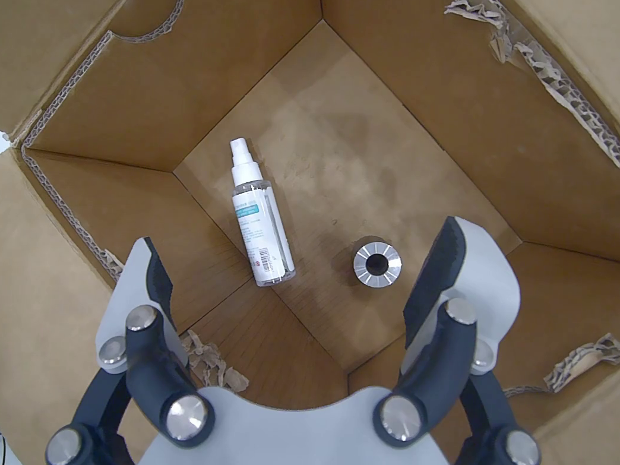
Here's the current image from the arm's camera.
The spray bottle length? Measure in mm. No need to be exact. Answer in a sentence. The longest visible dimension of the spray bottle is 139 mm.
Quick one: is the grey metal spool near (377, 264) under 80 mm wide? yes
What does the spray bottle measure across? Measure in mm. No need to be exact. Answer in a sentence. Width-wise, the spray bottle comes in at 37 mm.
